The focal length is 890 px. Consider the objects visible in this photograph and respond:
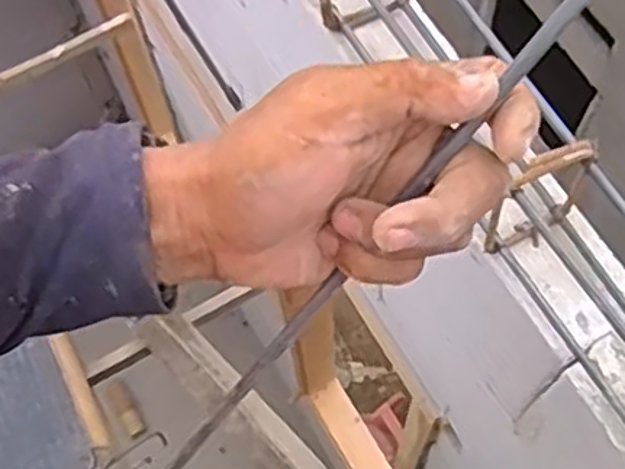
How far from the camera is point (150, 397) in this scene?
1.429 m

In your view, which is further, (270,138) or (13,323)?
(13,323)

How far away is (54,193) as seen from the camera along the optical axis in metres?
0.339

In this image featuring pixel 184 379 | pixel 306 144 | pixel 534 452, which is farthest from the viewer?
pixel 184 379

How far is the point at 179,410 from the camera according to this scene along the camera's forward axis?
1.409 metres

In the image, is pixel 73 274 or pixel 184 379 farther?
pixel 184 379

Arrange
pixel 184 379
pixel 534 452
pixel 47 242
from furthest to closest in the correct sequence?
pixel 184 379 → pixel 534 452 → pixel 47 242

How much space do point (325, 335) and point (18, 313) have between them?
7.337ft

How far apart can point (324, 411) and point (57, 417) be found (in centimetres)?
124.8

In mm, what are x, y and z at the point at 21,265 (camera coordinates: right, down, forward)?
(-107, 11, 341)

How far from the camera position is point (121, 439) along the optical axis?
1.409 meters

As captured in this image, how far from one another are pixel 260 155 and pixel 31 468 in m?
1.223

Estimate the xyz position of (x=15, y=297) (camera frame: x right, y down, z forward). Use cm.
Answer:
(-11.2, 2.4, 34.8)

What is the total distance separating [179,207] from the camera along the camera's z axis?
0.339 meters

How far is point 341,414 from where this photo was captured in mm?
2550

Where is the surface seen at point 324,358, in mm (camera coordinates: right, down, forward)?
(35, 359, 2583)

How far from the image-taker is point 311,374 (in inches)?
102.03

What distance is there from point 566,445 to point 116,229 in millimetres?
796

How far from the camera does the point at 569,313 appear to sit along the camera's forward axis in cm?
57.1

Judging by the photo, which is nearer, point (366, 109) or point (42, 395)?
point (366, 109)

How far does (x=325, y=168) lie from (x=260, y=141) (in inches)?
0.98

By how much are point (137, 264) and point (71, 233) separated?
0.026m

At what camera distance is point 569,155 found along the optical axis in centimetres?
49.9
